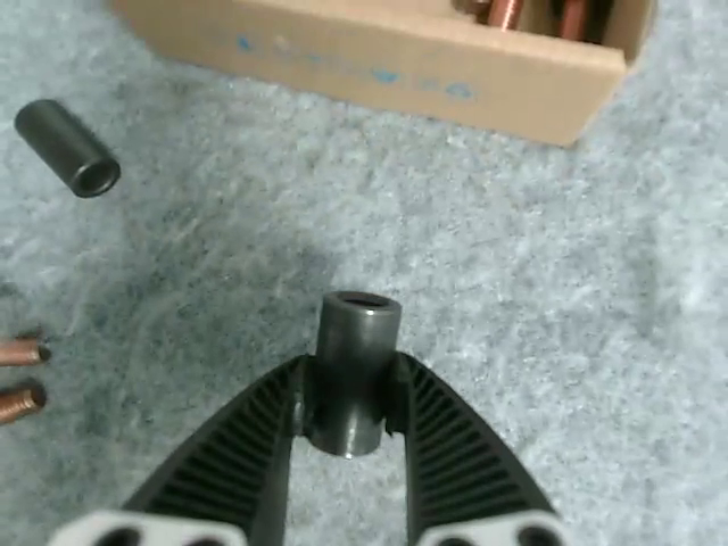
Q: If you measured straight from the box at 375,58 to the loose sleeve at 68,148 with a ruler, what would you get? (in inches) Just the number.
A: 4.3
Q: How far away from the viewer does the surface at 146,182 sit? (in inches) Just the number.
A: 7.3
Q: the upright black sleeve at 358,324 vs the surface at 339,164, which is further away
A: surface at 339,164
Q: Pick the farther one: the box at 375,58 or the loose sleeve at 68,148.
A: loose sleeve
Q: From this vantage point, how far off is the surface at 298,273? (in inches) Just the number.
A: 6.8
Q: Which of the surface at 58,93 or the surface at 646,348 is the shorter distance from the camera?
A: surface at 646,348
